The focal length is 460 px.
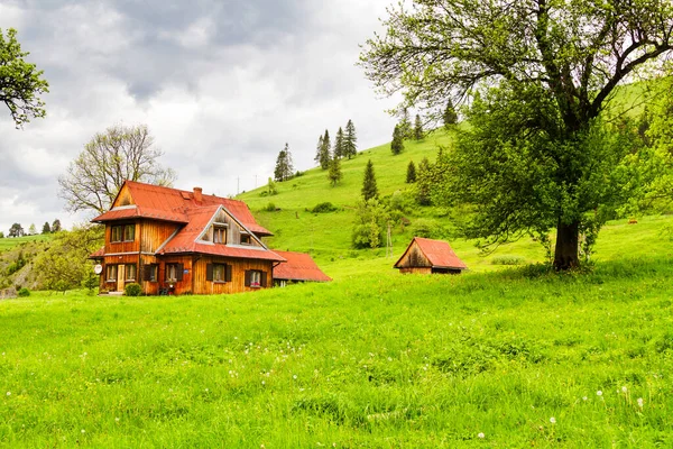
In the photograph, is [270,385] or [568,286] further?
[568,286]

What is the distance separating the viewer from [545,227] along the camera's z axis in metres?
17.1

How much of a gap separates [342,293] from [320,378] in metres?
11.7

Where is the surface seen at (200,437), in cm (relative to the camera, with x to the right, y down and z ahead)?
(-172, 268, 581)

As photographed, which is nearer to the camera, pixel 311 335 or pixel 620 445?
pixel 620 445

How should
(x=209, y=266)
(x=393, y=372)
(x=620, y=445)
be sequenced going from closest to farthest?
1. (x=620, y=445)
2. (x=393, y=372)
3. (x=209, y=266)

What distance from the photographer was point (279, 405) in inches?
267

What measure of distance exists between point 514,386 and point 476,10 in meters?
16.2

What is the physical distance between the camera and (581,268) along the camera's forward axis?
1827cm

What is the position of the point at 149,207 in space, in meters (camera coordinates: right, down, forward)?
(-18.31, -1.70, 45.16)

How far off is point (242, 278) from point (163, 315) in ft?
95.1

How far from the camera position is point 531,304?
14.7 metres

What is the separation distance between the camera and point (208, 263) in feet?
145

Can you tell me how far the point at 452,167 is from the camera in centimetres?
1958

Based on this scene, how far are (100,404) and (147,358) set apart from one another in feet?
12.5

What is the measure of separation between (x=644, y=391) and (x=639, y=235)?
2587 inches

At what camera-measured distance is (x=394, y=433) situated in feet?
18.1

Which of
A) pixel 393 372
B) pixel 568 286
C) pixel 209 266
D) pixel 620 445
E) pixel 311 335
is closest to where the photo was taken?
pixel 620 445

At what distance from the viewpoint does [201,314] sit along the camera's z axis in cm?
1839

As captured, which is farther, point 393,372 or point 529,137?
point 529,137

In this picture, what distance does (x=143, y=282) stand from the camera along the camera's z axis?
43438mm

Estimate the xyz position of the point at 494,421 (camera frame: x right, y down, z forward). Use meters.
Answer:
(1.97, 2.46, 5.76)

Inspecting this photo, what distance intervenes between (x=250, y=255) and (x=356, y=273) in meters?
23.0
